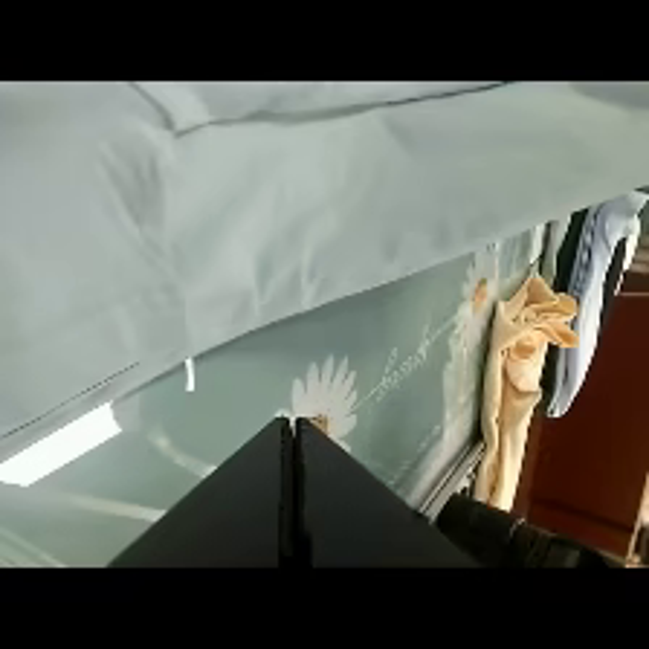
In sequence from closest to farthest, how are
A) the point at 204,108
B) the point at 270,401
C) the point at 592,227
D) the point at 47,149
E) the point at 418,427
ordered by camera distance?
the point at 47,149, the point at 204,108, the point at 270,401, the point at 418,427, the point at 592,227

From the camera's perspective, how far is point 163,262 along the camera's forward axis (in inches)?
11.63

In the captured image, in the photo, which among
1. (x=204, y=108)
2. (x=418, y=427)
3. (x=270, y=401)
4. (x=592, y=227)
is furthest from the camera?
(x=592, y=227)

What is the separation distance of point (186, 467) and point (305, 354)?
10.9 centimetres

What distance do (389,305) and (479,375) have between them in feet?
0.91

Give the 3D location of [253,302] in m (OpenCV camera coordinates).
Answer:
(-0.025, -0.017, 0.359)

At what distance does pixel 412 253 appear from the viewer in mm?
516

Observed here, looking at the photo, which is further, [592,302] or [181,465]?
[592,302]

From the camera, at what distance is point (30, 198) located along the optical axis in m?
0.23

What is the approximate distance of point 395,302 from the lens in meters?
0.51

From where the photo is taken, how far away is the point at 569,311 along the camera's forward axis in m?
0.81

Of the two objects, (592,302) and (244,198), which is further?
(592,302)

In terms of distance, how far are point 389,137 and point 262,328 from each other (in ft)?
0.53

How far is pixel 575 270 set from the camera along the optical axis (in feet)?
3.14

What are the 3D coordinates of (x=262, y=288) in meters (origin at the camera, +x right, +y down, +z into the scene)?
(-0.021, -0.025, 0.362)

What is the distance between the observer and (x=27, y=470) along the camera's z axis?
0.848 ft

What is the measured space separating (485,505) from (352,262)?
1.209 feet

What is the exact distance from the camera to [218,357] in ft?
1.13

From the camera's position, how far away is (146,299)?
292mm

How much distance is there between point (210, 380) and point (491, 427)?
0.51m

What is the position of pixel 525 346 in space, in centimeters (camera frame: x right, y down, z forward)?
(24.0, 1.1, 74.6)

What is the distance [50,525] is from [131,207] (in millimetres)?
130
